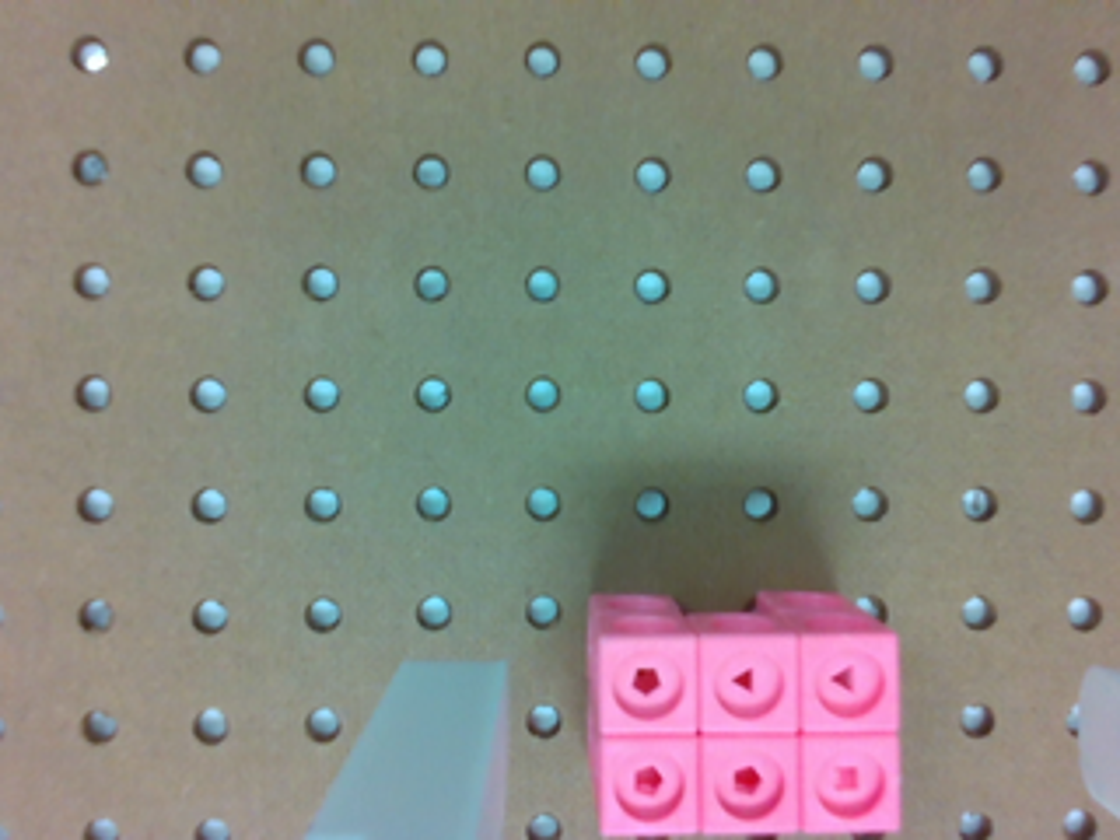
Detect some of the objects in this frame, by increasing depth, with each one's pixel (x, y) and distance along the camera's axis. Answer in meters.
1. pink plastic block: [747, 663], 0.203 m
2. pink plastic block: [642, 666], 0.203 m
3. pink plastic block: [848, 663], 0.204 m
4. pink plastic block: [750, 785], 0.207 m
5. pink plastic block: [848, 782], 0.207 m
6. pink plastic block: [642, 785], 0.208 m
7. pink plastic block: [768, 603], 0.230 m

